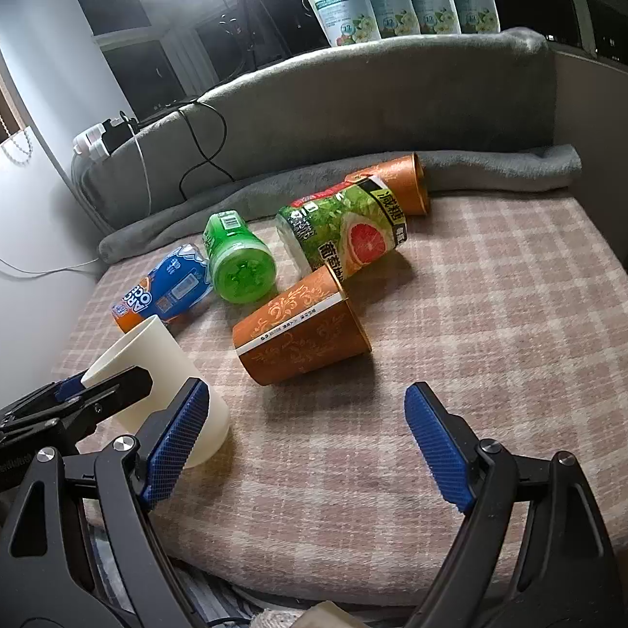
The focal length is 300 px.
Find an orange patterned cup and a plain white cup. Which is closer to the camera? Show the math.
Orange patterned cup: at (308, 328), depth ≈ 18.6 cm
Plain white cup: at (150, 347), depth ≈ 15.6 cm
Comparison: 15.6 < 18.6
Answer: plain white cup
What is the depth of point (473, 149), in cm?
30.5
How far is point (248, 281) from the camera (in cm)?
28.2
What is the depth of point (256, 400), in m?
0.225
